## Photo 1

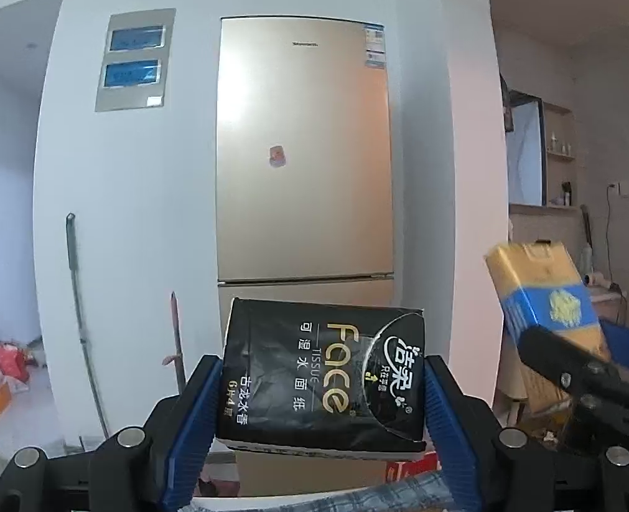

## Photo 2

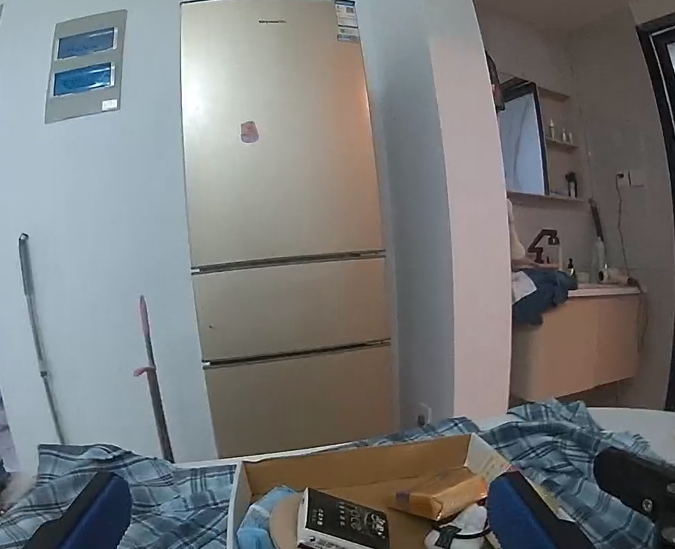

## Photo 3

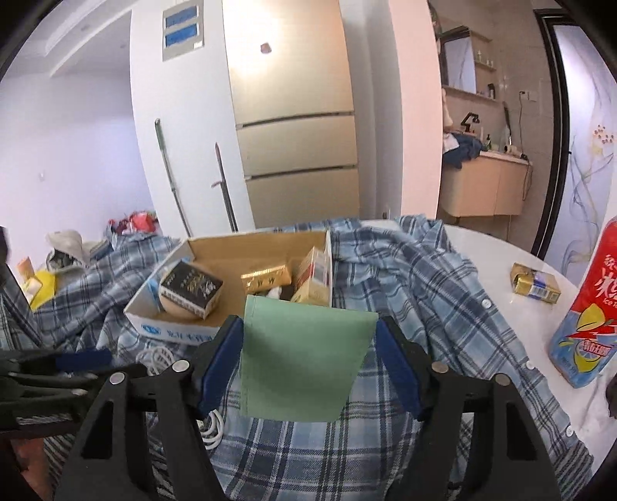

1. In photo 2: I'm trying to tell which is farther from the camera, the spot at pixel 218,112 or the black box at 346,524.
The spot at pixel 218,112 is further away.
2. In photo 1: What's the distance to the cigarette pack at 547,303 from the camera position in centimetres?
15.9 centimetres, roughly.
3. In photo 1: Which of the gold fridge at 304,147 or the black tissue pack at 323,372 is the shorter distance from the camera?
The black tissue pack is in front.
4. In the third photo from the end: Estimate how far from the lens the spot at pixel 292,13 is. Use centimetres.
I'd say 153.6 centimetres.
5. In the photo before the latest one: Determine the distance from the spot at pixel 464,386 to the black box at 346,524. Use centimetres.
~120.6 centimetres
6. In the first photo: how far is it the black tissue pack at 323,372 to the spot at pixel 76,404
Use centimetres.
About 191.9 centimetres, straight-line.
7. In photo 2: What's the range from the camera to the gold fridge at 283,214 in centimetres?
Looks like 111.6 centimetres.
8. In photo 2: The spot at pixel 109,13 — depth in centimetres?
Around 141.7 centimetres.
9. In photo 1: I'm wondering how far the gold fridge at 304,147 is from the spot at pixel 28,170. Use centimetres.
About 317.8 centimetres.
